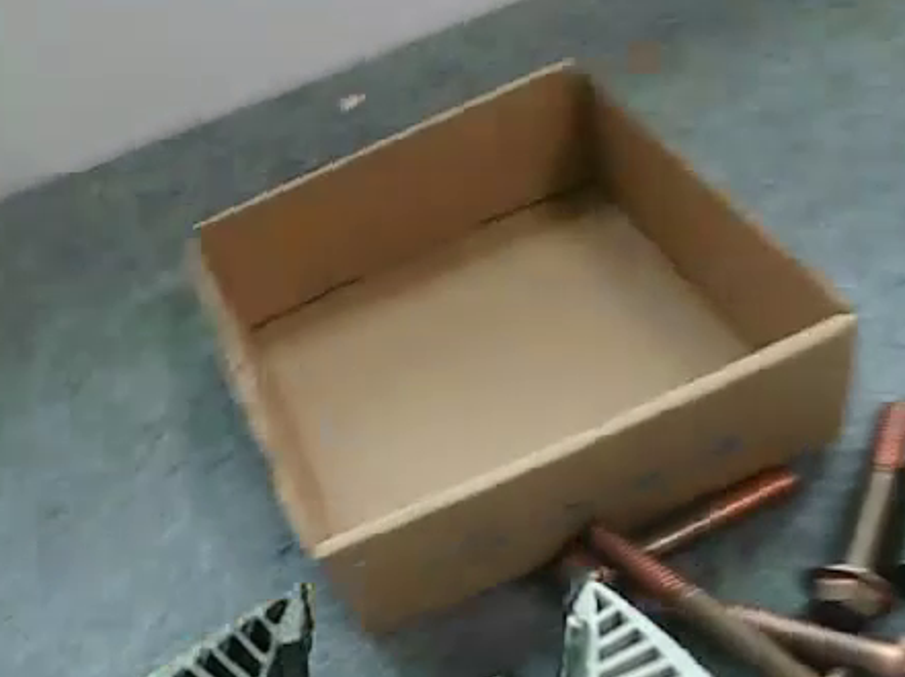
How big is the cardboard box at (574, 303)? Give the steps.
Actual size ≈ 15.6 cm
Opposite edges: (258, 440), (756, 226)
Size in pixels = sqrt((756 - 258)^2 + (440 - 226)^2) = 542 px
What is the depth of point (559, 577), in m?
0.263
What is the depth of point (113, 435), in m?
0.352
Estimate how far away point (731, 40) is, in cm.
38.3
